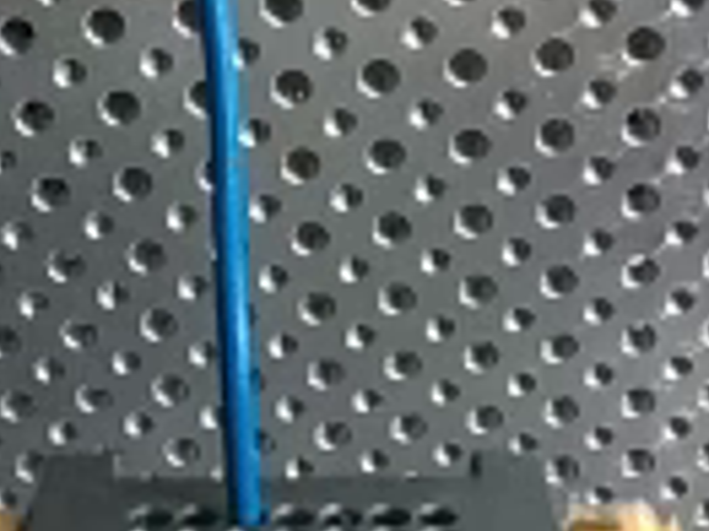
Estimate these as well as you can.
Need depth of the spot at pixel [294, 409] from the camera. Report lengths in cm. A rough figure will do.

Somewhere near 42 cm.

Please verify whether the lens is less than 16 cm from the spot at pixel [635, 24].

no

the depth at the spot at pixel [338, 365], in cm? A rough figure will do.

41 cm from the camera.

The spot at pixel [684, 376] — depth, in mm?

It's 423 mm away.

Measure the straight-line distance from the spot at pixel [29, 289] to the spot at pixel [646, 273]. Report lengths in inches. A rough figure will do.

About 6 in apart.

